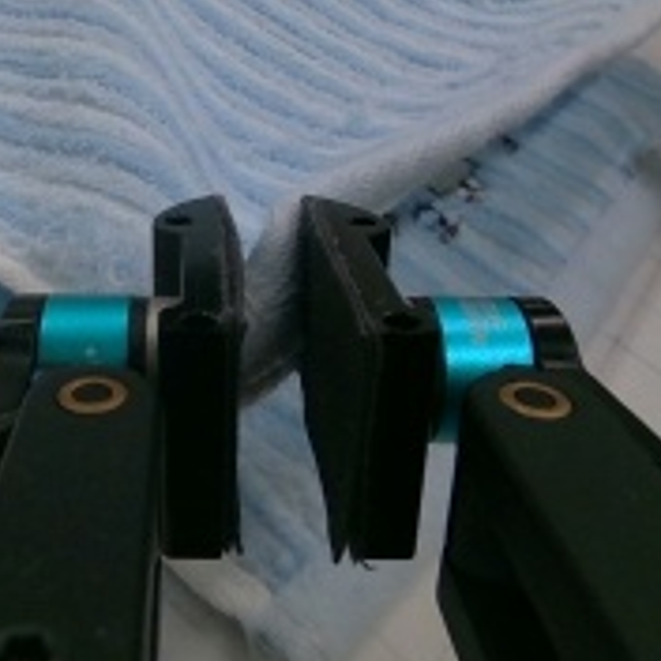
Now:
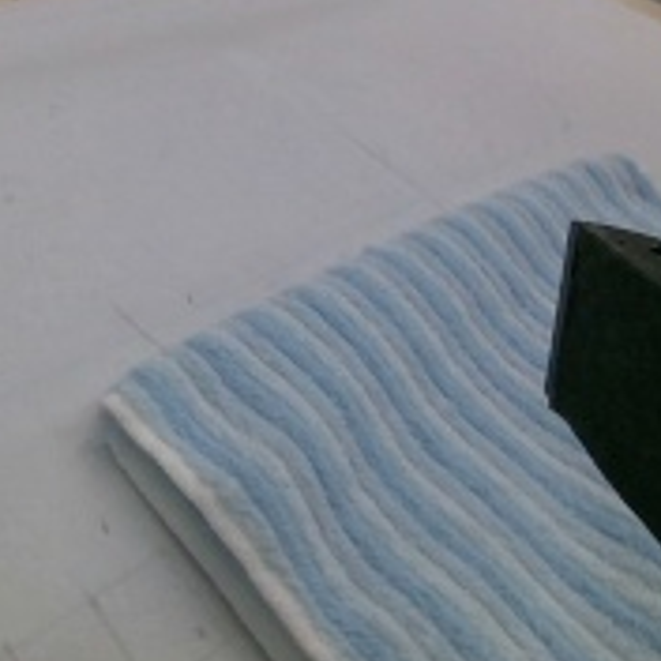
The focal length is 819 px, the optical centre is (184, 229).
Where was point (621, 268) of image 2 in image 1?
on the gripper
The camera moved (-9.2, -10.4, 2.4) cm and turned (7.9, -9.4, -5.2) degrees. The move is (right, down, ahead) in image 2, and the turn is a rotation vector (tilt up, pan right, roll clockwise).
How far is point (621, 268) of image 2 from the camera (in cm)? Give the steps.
Same point in image 1: it moves with the camera, so can't triangulate
Estimated depth ≈ 8.9 cm
